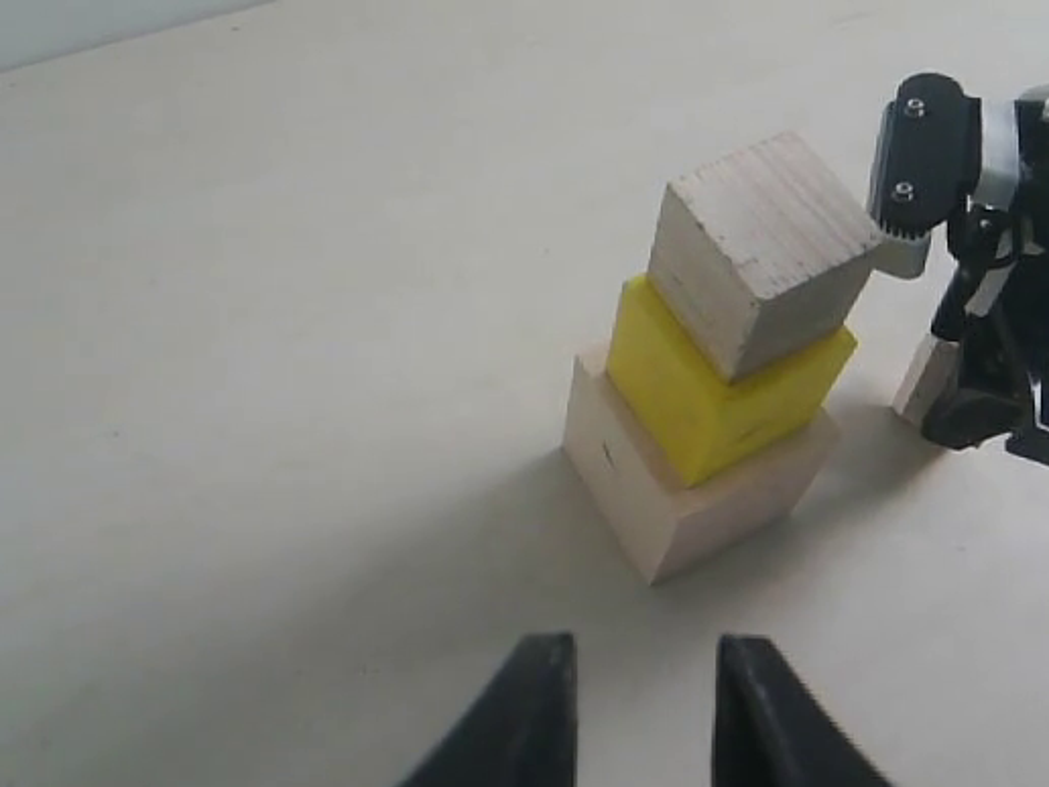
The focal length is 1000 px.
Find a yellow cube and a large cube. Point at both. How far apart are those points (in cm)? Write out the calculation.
Yellow cube: pixel (706, 426), depth ≈ 33.8 cm
Large cube: pixel (761, 255), depth ≈ 29.2 cm
Offset in the image plane ≈ 5.1 cm
Depth offset = 33.8 - 29.2 = 4.6 cm
Total distance = sqrt(offset in the image plane^2 + depth offset^2) = sqrt(5.1^2 + 4.6^2) = 6.9 cm
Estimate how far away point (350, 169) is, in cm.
53.2
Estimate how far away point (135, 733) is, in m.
0.39
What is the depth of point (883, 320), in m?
0.53
